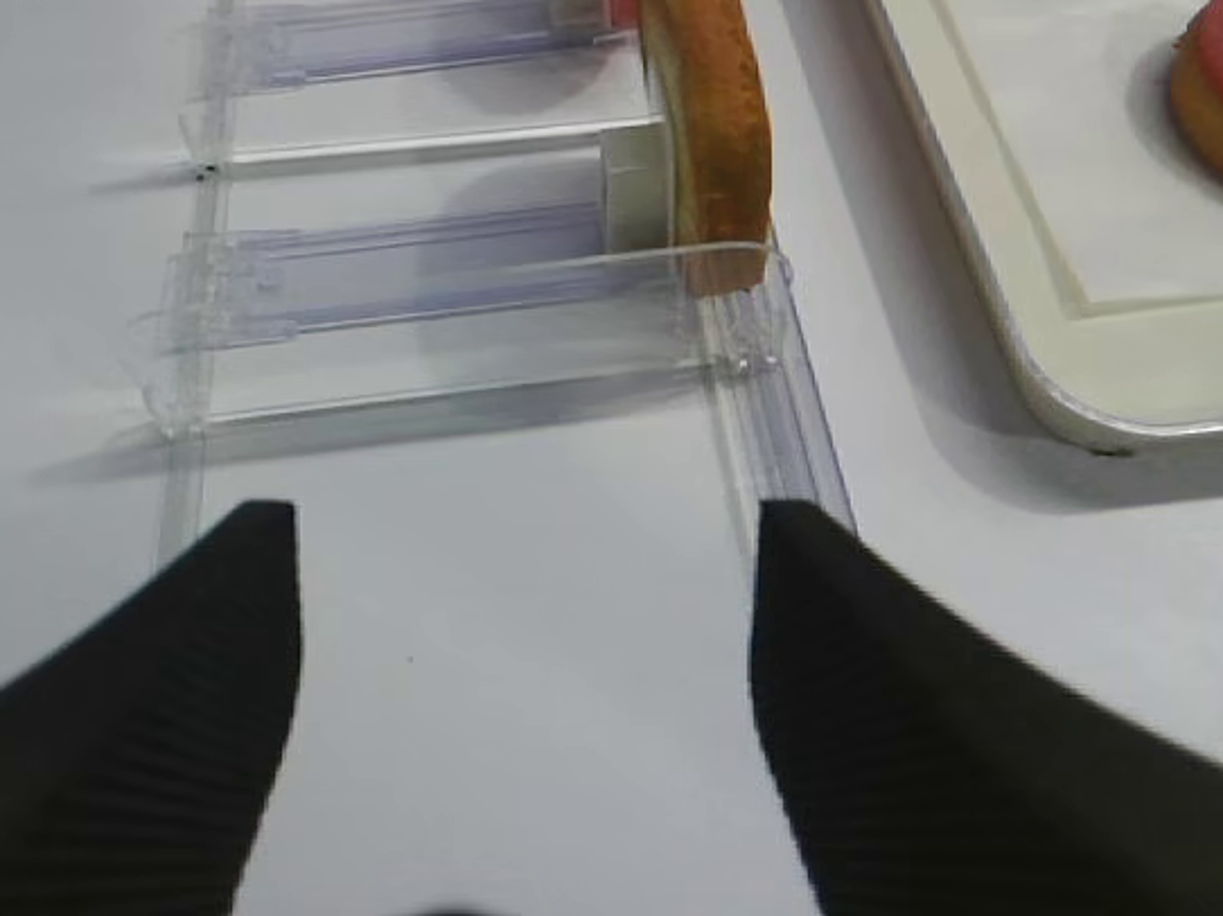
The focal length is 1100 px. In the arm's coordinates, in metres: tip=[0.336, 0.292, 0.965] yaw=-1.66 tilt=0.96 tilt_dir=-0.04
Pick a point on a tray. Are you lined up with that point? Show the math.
Tray: at (1136, 375)
Going straight down, the gripper lands at: (571, 829)
Error right in the image ≈ 0.160 m
Error up in the image ≈ 0.113 m
Image right, in the arm's axes = (cos(yaw), sin(yaw)) = (cos(-1.66), sin(-1.66)) = (-0.089, -0.996)
Image up, in the arm's axes = (-sin(yaw), cos(yaw)) = (0.996, -0.089)
Move = error right × image right + error up × image up = 0.160 × (-0.089, -0.996) + 0.113 × (0.996, -0.089) = (0.098, -0.169) m
New position = tip + move = (0.336, 0.292) + (0.098, -0.169) = (0.434, 0.123) m
Distance to move = √(0.098² + (-0.169)²) = 0.195 m
Lined up (within 0.02 m)? 0.195 ≥ 0.02, so no
